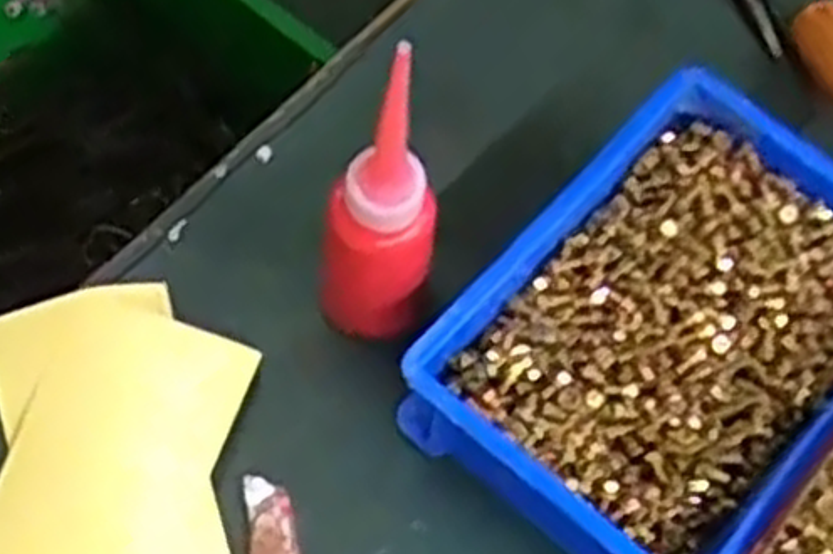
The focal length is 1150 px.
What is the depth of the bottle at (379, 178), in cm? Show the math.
Endpoints: (401, 41), (368, 339)
True size ≈ 11.7 cm
Size in pixels = √((401 − 368)² + (339 − 41)²) = 300 px
Distance = focal length × true size / size in pixels = 1150 × 11.7 / 300 = 44.9 cm
